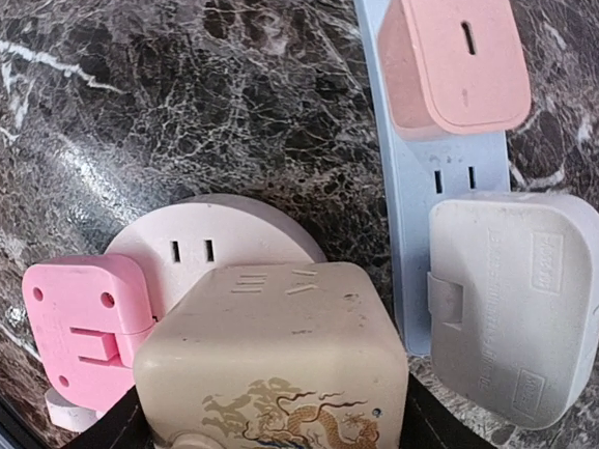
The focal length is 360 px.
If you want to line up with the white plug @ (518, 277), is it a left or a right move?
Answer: Right
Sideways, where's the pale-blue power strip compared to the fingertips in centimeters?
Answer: Right by 4.9 centimeters
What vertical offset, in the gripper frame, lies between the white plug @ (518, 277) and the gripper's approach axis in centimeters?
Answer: Up by 4.0 centimeters
